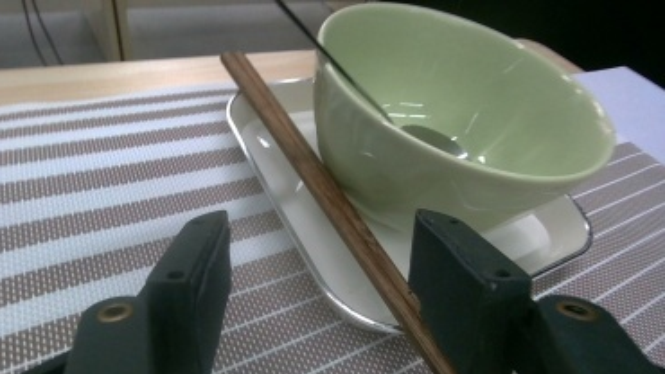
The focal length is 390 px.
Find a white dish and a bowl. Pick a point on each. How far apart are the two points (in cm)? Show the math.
White dish: at (545, 238), depth ≈ 19.6 cm
Bowl: at (457, 81), depth ≈ 20.3 cm
Gap in the image plane ≈ 9.2 cm
Depth gap = 20.3 - 19.6 = 0.7 cm
Total distance = √(gap in the image plane² + depth gap²) = √(9.2² + 0.7²) = 9.2 cm
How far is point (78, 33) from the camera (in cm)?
147.8
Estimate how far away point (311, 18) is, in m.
1.826
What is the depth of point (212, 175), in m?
0.189
